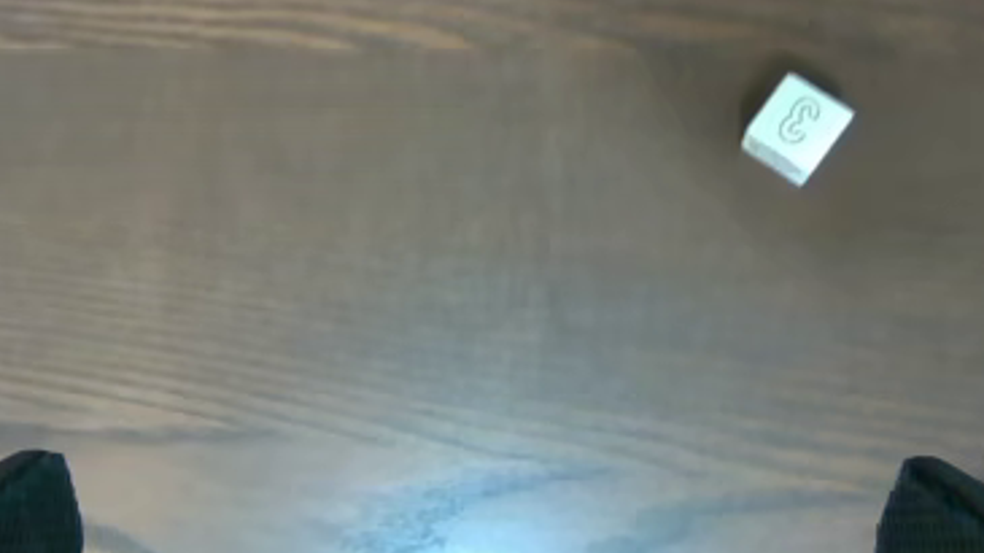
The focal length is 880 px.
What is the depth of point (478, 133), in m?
0.403
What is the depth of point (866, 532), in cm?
33.7
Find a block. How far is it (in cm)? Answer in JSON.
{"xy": [802, 120], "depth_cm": 34.6}
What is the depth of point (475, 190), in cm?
39.8
